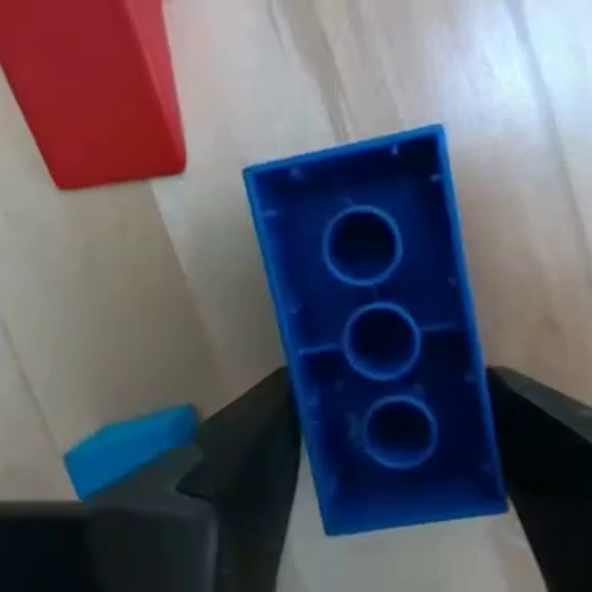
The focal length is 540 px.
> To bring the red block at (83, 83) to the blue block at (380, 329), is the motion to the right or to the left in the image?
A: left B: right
B
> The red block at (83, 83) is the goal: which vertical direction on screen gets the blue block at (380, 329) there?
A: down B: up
B
